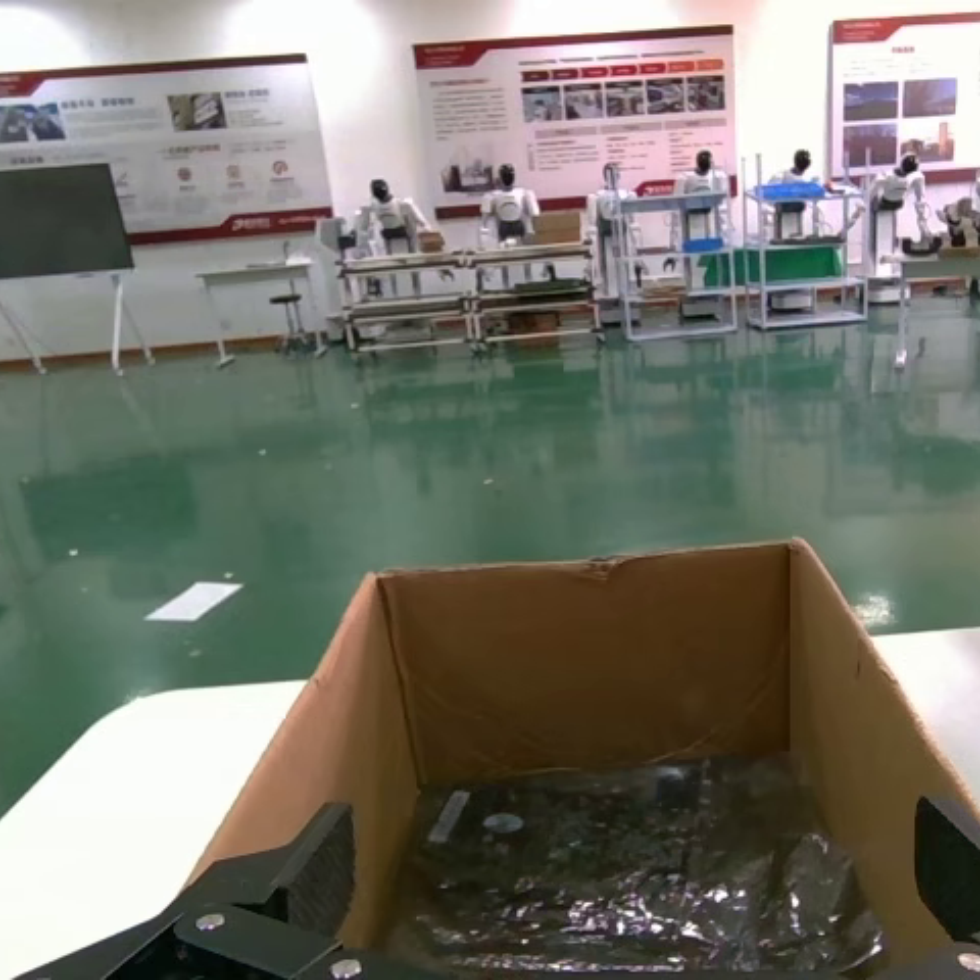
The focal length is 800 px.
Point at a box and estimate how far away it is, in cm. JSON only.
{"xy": [460, 674], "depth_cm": 46.4}
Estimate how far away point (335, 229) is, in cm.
646.4
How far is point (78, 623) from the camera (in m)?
2.703
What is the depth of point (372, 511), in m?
3.472
